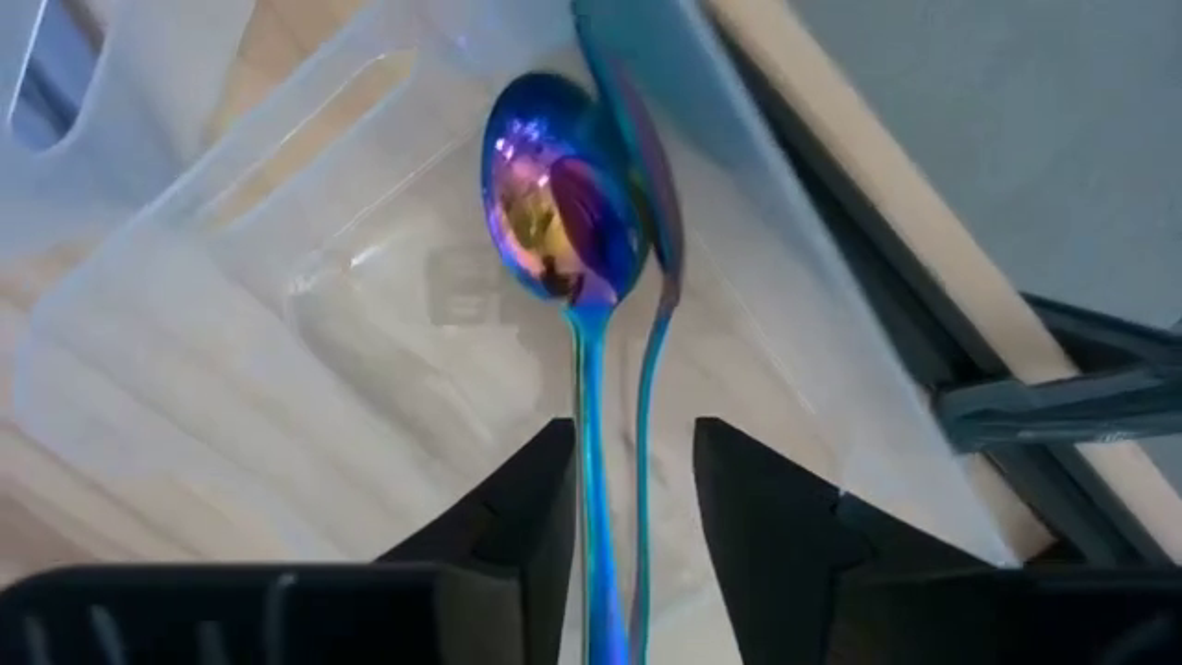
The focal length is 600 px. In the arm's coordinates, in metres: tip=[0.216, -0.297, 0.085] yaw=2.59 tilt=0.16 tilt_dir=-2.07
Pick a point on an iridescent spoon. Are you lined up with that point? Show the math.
Iridescent spoon: at (560, 209)
Where the gripper would land: (622, 339)
Error right in the image: about -0.018 m
Error up in the image: about 0.041 m
Image right, in the arm's axes = (cos(yaw), sin(yaw)) = (cos(2.59), sin(2.59)) = (-0.852, 0.524)
Image up, in the arm's axes = (-sin(yaw), cos(yaw)) = (-0.524, -0.852)
Move = error right * image right + error up * image up = -0.018 * (-0.852, 0.524) + 0.041 * (-0.524, -0.852) = (-0.006, -0.044) m
New position = tip + move = (0.216, -0.297) + (-0.006, -0.044) = (0.210, -0.341) m
Distance to move = sqrt((-0.006)^2 + (-0.044)^2) = 0.044 m
Lined up (within 0.02 m)? 0.044 >= 0.02, so no
